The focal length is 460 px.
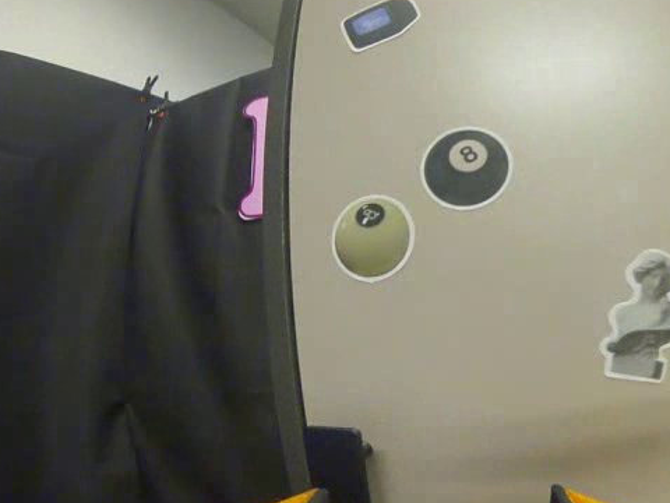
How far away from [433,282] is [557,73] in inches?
5.60

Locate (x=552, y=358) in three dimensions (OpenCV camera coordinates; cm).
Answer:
(9.6, 5.3, 17.6)

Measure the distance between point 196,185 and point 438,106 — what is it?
35.06 inches

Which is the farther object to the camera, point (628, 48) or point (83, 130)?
point (83, 130)

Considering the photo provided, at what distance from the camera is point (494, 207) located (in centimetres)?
20.2

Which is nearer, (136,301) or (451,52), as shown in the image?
(451,52)

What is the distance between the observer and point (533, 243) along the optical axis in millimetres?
190

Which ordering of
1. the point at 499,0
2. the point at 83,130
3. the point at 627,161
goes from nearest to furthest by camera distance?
the point at 627,161 → the point at 499,0 → the point at 83,130

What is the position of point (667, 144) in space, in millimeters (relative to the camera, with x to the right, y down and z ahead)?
(150, -65, 162)

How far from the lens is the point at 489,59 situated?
218mm

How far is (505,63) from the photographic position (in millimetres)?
213

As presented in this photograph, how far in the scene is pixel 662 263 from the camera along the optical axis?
0.157m

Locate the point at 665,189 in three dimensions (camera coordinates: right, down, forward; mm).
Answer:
(145, -39, 161)

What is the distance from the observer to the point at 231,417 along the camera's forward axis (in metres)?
0.811

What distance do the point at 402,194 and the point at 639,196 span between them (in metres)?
0.117

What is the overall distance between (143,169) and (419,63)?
1.009m

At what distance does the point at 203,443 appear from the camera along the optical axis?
80.6 centimetres

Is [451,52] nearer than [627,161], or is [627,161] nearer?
[627,161]

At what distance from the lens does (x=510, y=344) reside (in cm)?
18.7

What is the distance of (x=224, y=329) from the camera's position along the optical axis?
0.885 meters

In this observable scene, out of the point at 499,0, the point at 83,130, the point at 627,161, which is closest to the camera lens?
the point at 627,161

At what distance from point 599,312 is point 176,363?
2.868 ft
